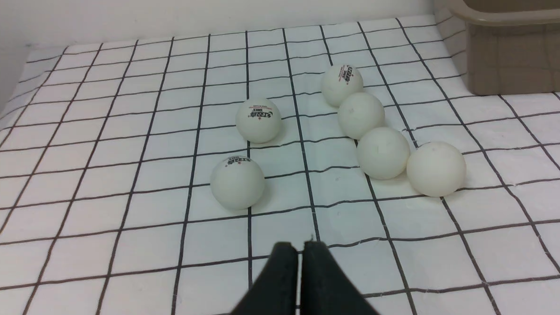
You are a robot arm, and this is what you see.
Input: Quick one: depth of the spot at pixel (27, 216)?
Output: Somewhere near 34 centimetres.
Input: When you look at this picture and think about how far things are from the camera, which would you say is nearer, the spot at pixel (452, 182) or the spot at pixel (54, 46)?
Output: The spot at pixel (452, 182) is nearer.
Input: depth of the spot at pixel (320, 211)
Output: Estimated at 32 centimetres.
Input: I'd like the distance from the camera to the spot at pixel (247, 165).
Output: I'd estimate 31 centimetres.
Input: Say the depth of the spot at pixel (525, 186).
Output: That's 32 centimetres.
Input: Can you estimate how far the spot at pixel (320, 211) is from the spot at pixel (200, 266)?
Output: Approximately 9 centimetres.
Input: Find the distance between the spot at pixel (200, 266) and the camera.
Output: I'd estimate 29 centimetres.
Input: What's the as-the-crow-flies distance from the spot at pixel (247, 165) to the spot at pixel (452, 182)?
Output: About 15 centimetres apart.
